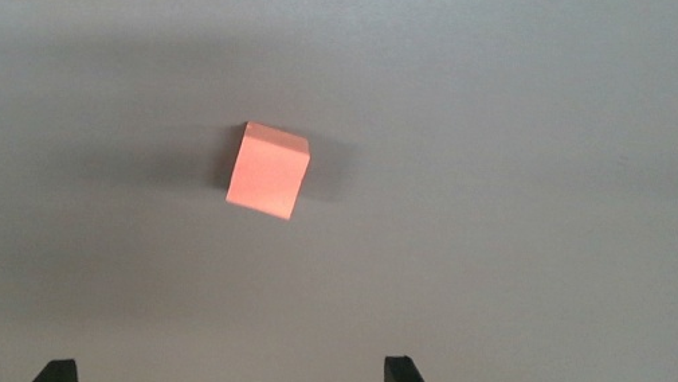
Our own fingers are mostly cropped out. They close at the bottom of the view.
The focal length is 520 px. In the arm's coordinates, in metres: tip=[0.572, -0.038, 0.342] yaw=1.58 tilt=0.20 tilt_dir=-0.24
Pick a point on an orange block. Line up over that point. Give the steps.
Orange block: at (273, 158)
Going straight down, the gripper lands at: (266, 144)
Error right in the picture: about 0.006 m
Error up in the picture: about -0.011 m
Picture right, in the arm's axes = (cos(yaw), sin(yaw)) = (cos(1.58), sin(1.58)) = (-0.009, 1.000)
Picture up, in the arm's axes = (-sin(yaw), cos(yaw)) = (-1.000, -0.009)
Move = error right * picture right + error up * picture up = 0.006 * (-0.009, 1.000) + (-0.011) * (-1.000, -0.009) = (0.011, 0.006) m
New position = tip + move = (0.572, -0.038) + (0.011, 0.006) = (0.583, -0.032) m
Length of the move = sqrt(0.011^2 + 0.006^2) = 0.013 m
Lined up before the move (within 0.02 m)? 0.013 < 0.02, so yes
